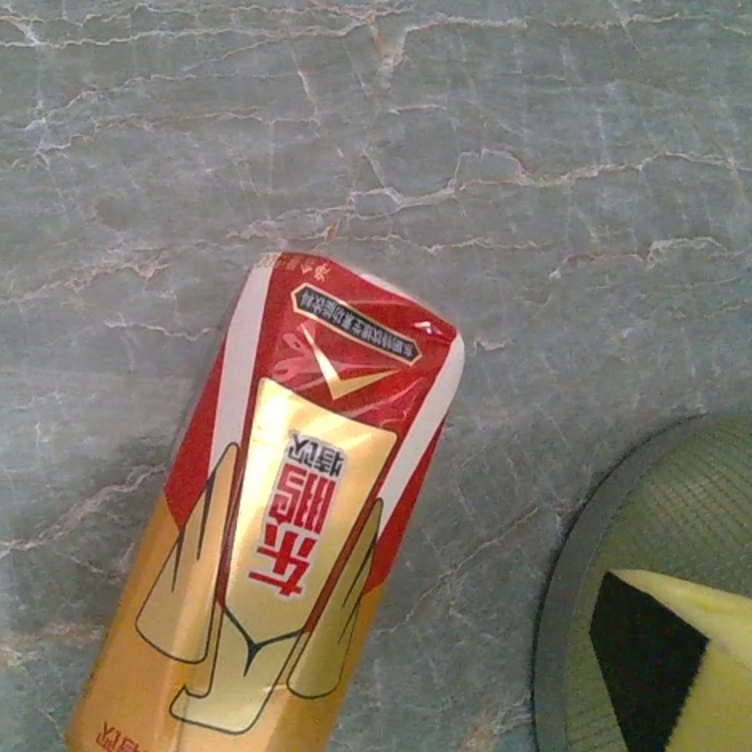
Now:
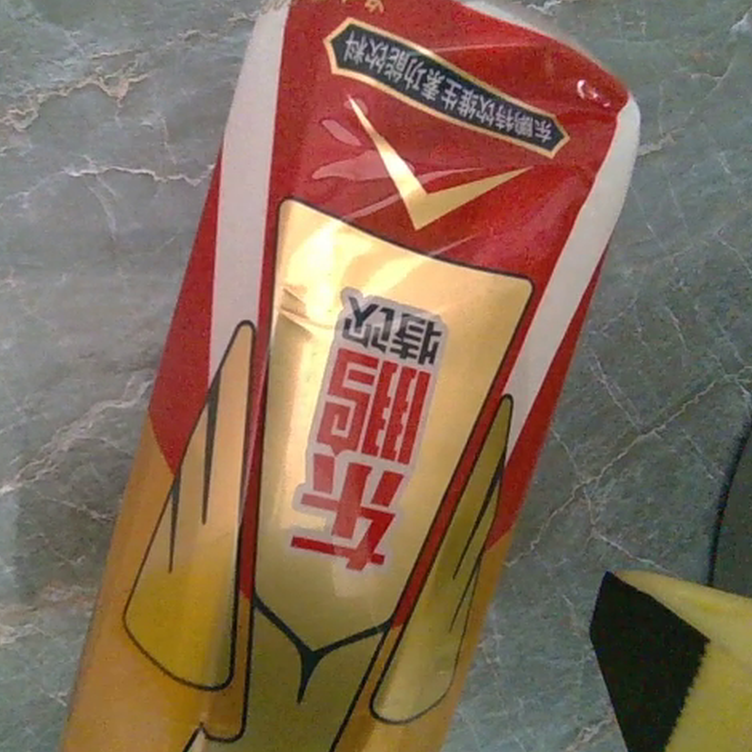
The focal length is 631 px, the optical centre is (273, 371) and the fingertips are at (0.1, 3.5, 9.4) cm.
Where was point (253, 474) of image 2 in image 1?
[230, 532]
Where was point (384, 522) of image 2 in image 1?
[303, 567]
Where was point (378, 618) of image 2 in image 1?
[295, 627]
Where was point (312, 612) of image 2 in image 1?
[257, 619]
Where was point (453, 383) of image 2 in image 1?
[348, 488]
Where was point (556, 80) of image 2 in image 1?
[415, 323]
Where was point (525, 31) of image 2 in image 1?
[399, 297]
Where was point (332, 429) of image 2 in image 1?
[277, 509]
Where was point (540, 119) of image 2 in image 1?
[406, 343]
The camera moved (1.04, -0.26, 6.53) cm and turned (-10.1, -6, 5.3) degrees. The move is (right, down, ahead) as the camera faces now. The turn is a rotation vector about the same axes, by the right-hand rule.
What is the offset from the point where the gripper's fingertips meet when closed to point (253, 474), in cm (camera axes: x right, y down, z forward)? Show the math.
In image 1: (230, 532)
Lens distortion: small
Corrected for the turn = (230, 532) rotated by (10.1, 6, -5.3) degrees = (306, 418)
Parallax in y = 418 - 474 = -56 px
Pixels from centre = 418 - 371 = 47 px
Depth = (focal length · move down - pixels from centre · move ahead) / parallax = (631 · (-0.26) - 47 · 6.53) / (-56) = (-164.06 - 306.91) / (-56) = -470.97 / (-56) = 8.4 cm
Right of the camera = (x - centre x) · depth / focal length = (253 - 273) · 8.4 / 631 = -0.3 cm
Down from the camera = (y - centre y) · depth / focal length = (474 - 371) · 8.4 / 631 = 1.4 cm
From the fingertips = (right, down, depth) - fingertips = (-0.3, 1.4, 8.4) - (0.1, 3.5, 9.4) = (-0.4, -2.1, -1.0) cm
Would closing now pinch that exact spot? no
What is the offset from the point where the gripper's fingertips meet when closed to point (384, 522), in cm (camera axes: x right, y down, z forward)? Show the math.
In image 1: (303, 567)
Lens distortion: small
Corrected for the turn = (303, 567) rotated by (10.1, 6, -5.3) degrees = (380, 445)
Parallax in y = 445 - 522 = -77 px
Pixels from centre = 445 - 371 = 74 px
Depth = (focal length · move down - pixels from centre · move ahead) / parallax = (631 · (-0.26) - 74 · 6.53) / (-77) = (-164.06 - 483.22) / (-77) = -647.28 / (-77) = 8.4 cm
Right of the camera = (x - centre x) · depth / focal length = (384 - 273) · 8.4 / 631 = 1.5 cm
Down from the camera = (y - centre y) · depth / focal length = (522 - 371) · 8.4 / 631 = 2.0 cm
From the fingertips = (right, down, depth) - fingertips = (1.5, 2.0, 8.4) - (0.1, 3.5, 9.4) = (1.4, -1.5, -1.0) cm
Would closing now pinch that exact spot? maybe
